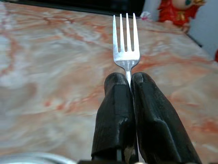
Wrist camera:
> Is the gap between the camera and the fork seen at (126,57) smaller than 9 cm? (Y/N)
N
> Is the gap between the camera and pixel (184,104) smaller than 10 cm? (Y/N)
N
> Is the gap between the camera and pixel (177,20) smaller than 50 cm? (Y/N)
N
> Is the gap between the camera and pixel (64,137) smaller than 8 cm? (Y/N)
N
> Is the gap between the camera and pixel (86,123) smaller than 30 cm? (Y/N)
Y
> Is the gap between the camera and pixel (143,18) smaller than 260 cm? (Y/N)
Y
